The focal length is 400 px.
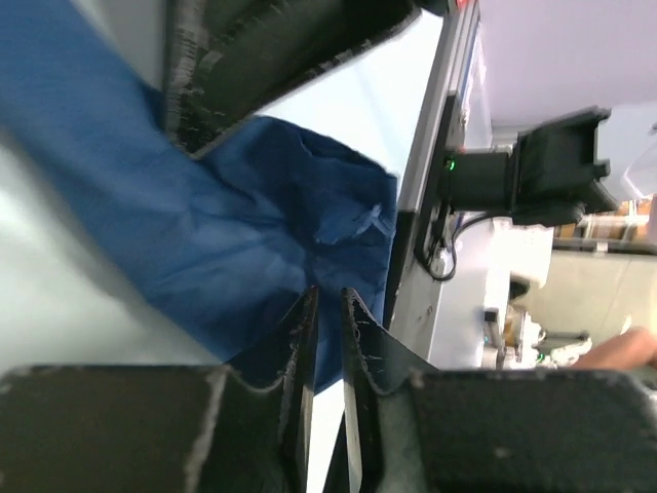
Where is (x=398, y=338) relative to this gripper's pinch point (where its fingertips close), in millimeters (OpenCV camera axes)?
(56, 55, 178)

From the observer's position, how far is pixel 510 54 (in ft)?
1.991

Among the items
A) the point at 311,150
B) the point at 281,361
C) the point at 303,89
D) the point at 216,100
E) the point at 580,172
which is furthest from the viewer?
the point at 580,172

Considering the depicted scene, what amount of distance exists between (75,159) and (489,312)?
0.801m

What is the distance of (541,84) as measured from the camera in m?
0.640

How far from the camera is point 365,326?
0.105 meters

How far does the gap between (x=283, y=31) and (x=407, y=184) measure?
24.7 cm

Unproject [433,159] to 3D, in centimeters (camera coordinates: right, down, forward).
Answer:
(9.8, -8.6, 38.5)

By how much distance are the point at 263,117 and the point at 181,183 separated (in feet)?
0.112

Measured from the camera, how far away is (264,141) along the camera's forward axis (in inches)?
5.19

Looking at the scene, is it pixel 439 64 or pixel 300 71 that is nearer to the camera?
pixel 300 71

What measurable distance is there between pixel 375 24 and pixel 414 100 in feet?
0.811

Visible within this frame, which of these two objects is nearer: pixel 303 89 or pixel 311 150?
pixel 311 150

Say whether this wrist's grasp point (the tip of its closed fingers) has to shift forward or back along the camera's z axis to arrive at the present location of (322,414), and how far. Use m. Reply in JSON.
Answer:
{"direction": "forward", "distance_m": 0.081}

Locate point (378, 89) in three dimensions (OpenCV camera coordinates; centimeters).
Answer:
(3.1, -10.8, 27.0)

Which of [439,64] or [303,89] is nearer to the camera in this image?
[303,89]

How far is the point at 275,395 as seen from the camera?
0.047 m

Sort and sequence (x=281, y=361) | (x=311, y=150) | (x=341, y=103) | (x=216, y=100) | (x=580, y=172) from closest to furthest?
(x=281, y=361)
(x=216, y=100)
(x=311, y=150)
(x=341, y=103)
(x=580, y=172)

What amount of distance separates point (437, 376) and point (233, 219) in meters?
0.109

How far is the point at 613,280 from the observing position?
4.014m

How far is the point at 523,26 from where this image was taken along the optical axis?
565mm

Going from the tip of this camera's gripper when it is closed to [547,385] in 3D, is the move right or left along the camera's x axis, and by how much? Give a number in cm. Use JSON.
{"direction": "right", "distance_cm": 2.0}

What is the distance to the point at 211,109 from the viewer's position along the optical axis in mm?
113

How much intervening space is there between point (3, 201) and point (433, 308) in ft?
1.212

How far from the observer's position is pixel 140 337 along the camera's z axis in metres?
0.121

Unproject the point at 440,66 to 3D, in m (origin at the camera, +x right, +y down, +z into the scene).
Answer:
(0.115, -0.193, 0.421)

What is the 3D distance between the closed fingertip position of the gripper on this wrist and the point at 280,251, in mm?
24
